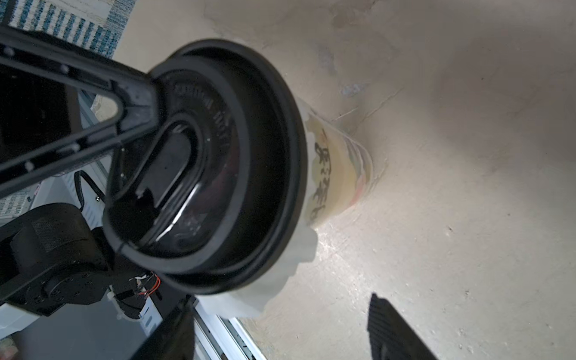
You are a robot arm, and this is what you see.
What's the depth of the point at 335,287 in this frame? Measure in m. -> 0.274 meters
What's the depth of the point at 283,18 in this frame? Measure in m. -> 0.298 meters
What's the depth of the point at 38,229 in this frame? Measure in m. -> 0.262 meters
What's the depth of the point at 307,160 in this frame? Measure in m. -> 0.101 meters
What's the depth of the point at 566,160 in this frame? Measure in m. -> 0.197 meters
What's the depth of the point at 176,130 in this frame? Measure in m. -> 0.106 meters
